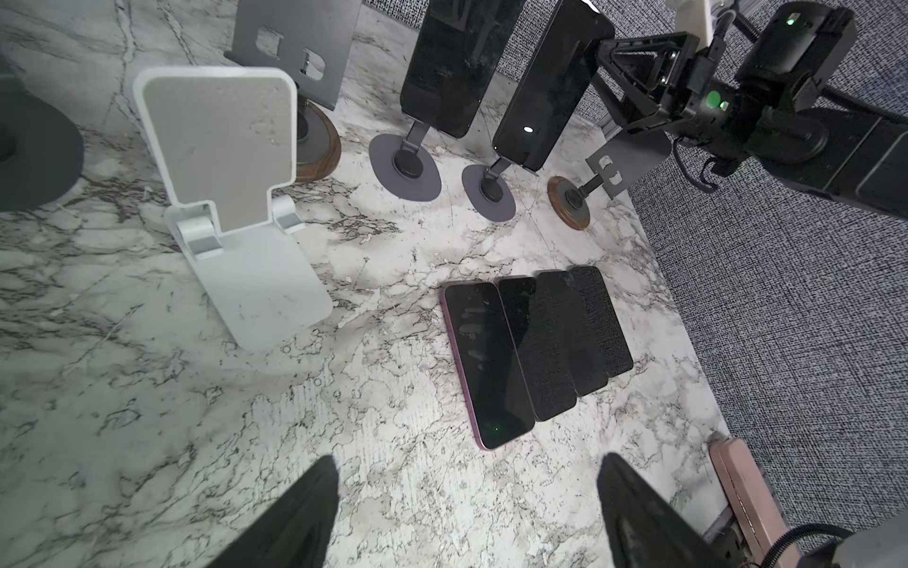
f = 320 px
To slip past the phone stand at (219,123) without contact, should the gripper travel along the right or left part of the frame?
Right.
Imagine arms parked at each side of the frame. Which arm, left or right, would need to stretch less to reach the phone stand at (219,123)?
Left.
